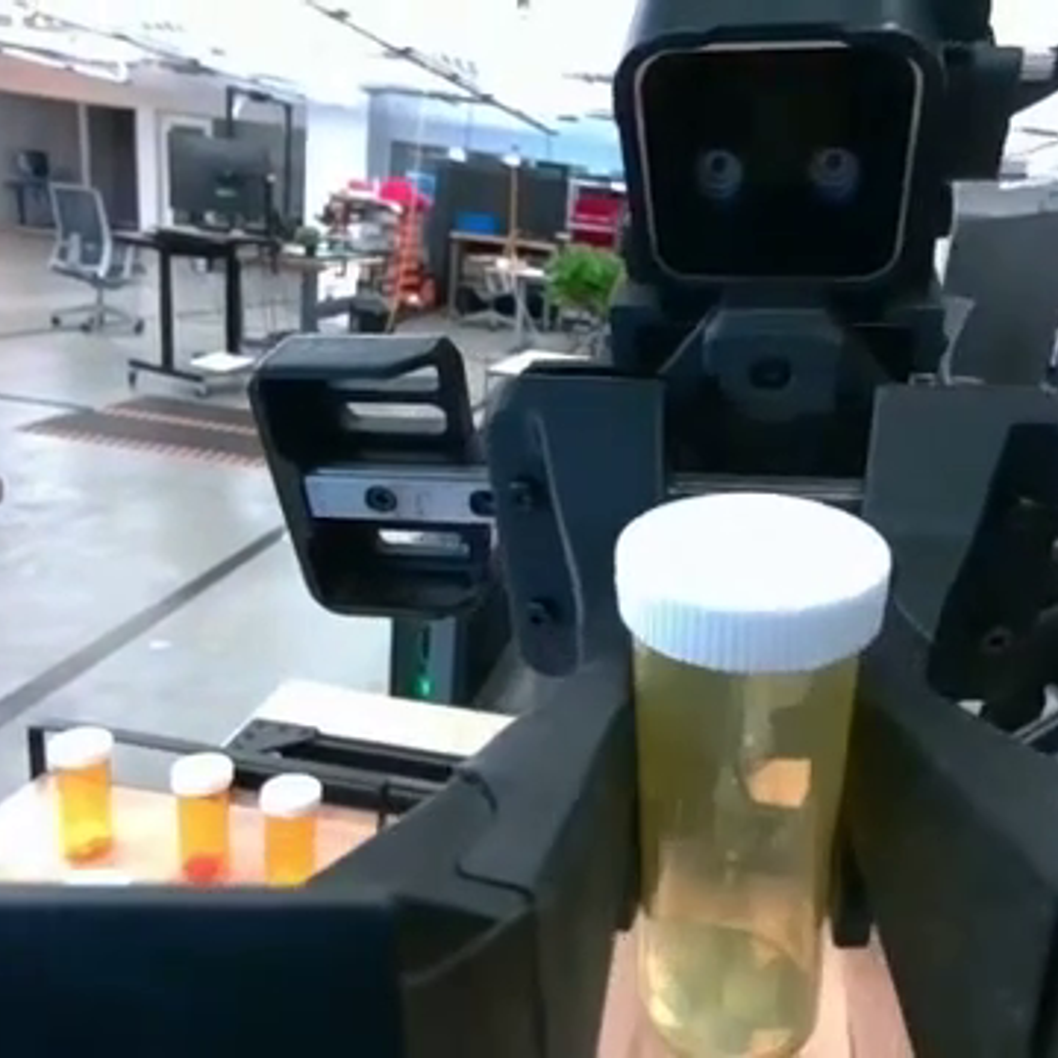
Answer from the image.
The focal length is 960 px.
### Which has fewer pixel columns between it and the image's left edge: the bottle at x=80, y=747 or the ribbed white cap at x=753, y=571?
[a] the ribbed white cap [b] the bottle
[b]

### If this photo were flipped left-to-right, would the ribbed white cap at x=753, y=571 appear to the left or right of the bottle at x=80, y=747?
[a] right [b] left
[b]

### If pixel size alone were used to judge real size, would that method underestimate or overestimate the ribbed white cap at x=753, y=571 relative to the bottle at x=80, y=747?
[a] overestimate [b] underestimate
[a]

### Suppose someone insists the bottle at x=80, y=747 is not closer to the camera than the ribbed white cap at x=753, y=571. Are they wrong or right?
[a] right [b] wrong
[a]

